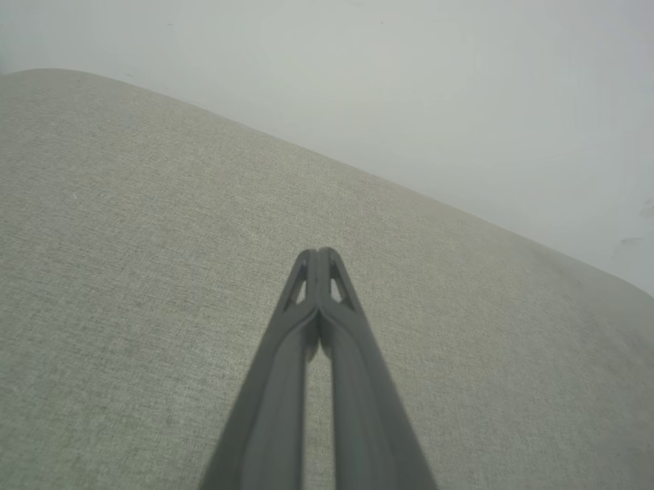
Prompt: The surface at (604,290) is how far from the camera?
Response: ~48.3 centimetres

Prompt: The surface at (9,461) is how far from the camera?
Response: ~14.0 centimetres

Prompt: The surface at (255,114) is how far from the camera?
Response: ~62.2 centimetres

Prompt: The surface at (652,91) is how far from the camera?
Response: ~55.2 centimetres

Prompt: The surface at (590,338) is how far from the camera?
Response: ~35.8 centimetres

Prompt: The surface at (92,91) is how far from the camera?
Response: ~38.1 centimetres

